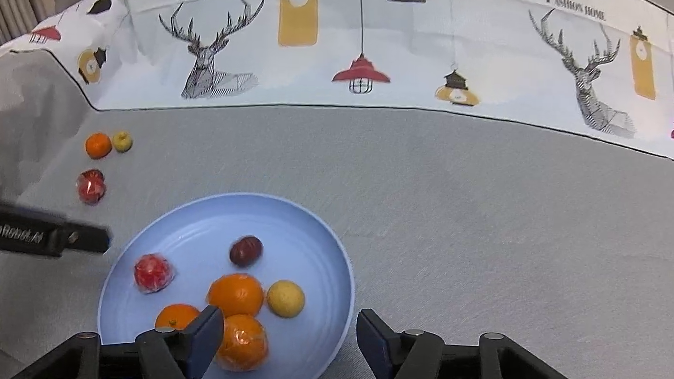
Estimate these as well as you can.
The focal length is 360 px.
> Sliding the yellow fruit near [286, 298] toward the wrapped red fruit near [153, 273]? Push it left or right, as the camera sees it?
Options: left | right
left
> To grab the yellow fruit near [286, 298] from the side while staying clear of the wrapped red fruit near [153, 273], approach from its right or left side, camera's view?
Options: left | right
right
